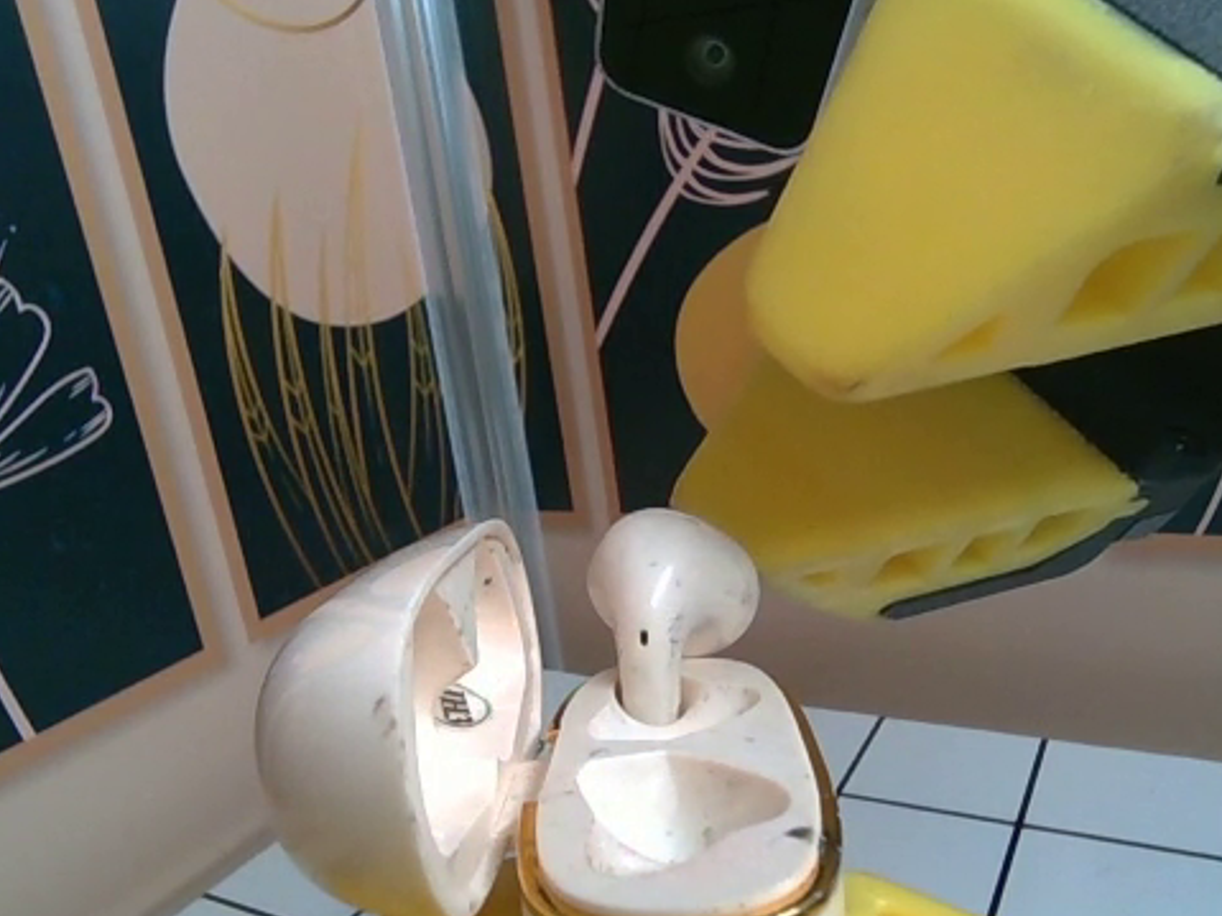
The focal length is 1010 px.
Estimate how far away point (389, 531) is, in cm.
73.3
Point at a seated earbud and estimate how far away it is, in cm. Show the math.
Location: (669, 580)
Opposite edges: (593, 559), (714, 653)
Size in pixels = √((714 - 593)² + (653 - 559)²) = 153 px
Physical size ≈ 1.4 cm
Depth = focal length × physical size / size in pixels = 1010 × 1.4 / 153 = 9.2 cm
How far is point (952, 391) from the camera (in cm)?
13.7
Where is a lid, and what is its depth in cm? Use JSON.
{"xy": [396, 810], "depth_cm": 6.2}
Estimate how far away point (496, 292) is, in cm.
75.7
